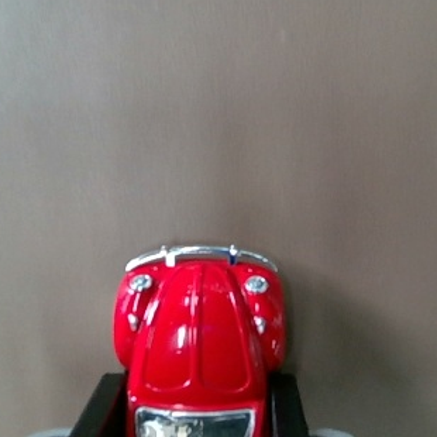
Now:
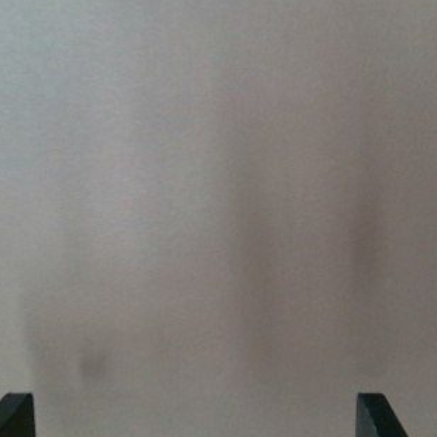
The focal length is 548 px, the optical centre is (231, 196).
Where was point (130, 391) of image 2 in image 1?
out of view
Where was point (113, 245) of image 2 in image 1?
out of view
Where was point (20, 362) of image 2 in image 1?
out of view
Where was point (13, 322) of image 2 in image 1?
out of view
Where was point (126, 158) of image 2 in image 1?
out of view
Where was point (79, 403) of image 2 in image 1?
out of view
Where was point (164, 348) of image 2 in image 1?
out of view
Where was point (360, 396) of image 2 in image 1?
on the gripper
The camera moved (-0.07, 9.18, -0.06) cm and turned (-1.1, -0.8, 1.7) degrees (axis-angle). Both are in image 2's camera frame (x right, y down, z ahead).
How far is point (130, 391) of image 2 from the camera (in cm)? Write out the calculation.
In image 1: out of view, so can't triangulate
Estimated depth ≈ 17.7 cm
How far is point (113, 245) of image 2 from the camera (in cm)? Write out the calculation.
In image 1: out of view, so can't triangulate
Estimated depth ≈ 17.2 cm
